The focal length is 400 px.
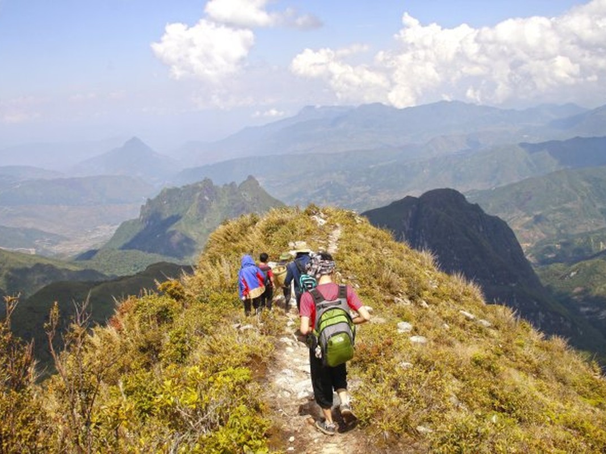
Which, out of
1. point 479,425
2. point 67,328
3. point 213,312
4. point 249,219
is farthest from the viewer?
point 249,219

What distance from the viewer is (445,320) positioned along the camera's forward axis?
558 inches

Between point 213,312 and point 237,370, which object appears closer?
point 237,370

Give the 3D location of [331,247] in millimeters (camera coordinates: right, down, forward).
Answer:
(1303, 953, 18687)

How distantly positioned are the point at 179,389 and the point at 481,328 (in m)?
11.9

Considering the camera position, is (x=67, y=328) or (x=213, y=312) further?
(x=213, y=312)

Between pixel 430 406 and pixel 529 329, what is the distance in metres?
11.2

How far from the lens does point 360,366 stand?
9.29 metres

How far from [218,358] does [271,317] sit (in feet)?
10.2

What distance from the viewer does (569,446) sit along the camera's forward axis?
7.47 meters

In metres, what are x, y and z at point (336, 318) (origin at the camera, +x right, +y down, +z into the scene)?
(0.52, 1.44, 6.37)

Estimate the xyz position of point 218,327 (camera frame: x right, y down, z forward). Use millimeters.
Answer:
(-2309, 2781, 11059)

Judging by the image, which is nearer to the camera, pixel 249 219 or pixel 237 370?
pixel 237 370

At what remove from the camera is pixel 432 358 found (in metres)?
9.60

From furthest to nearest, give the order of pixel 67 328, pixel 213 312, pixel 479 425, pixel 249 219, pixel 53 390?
1. pixel 249 219
2. pixel 213 312
3. pixel 53 390
4. pixel 479 425
5. pixel 67 328

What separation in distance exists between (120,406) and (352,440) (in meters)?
3.87

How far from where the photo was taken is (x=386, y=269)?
53.3ft

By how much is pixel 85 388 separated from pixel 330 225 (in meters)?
17.3

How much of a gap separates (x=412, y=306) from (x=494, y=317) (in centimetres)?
405

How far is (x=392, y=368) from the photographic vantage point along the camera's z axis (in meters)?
8.55

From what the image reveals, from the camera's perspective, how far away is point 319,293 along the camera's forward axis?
21.8 ft

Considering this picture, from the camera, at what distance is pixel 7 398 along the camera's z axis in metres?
4.69

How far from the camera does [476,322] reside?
15.1 meters
